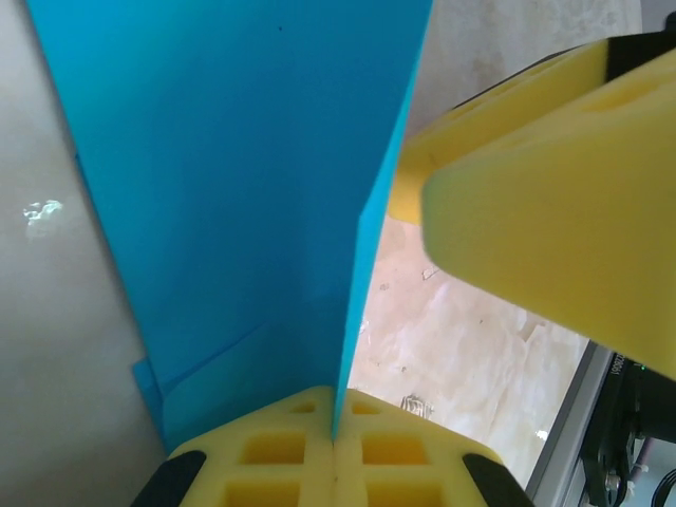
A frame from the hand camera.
**Question:** The point at (x=652, y=429) and the point at (x=260, y=153): which of them is farther from the lens? Use a full sentence.
**Answer:** Of the point at (x=652, y=429) and the point at (x=260, y=153), the more remote from the camera is the point at (x=652, y=429).

**Question:** Can you measure the point at (x=652, y=429) to the point at (x=260, y=153), in metres? Round it. Use a full sentence.
**Answer:** Measured point to point, the point at (x=652, y=429) and the point at (x=260, y=153) are 0.37m apart.

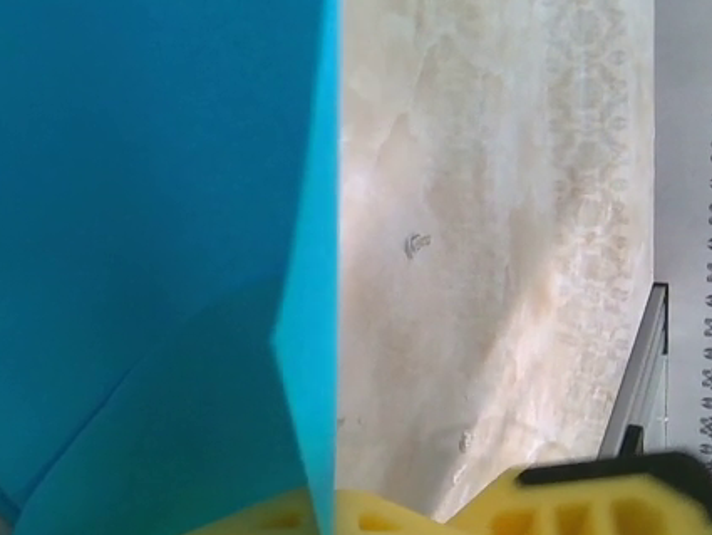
**Question:** The point at (x=696, y=512) and the point at (x=662, y=438): which of them is farther from the lens? Use a full sentence.
**Answer:** Of the point at (x=696, y=512) and the point at (x=662, y=438), the more remote from the camera is the point at (x=662, y=438).

**Question:** Can you measure the point at (x=386, y=371) to the point at (x=119, y=475), in metres? Round it. Use a full sentence.
**Answer:** Measured point to point, the point at (x=386, y=371) and the point at (x=119, y=475) are 0.08m apart.

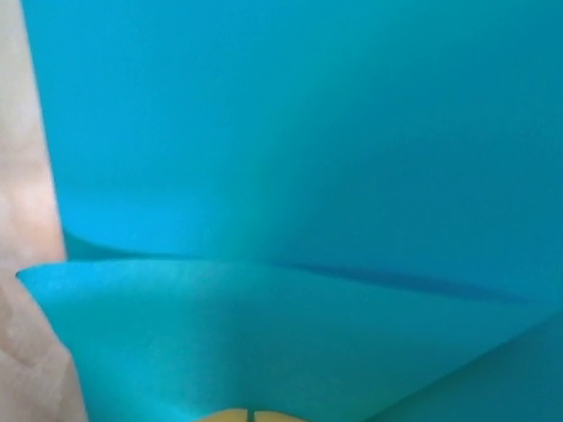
**Question:** Can you measure the point at (x=269, y=78) to the point at (x=404, y=340), in metres? Round it. Use a full sentence.
**Answer:** Measured point to point, the point at (x=269, y=78) and the point at (x=404, y=340) are 0.04m apart.

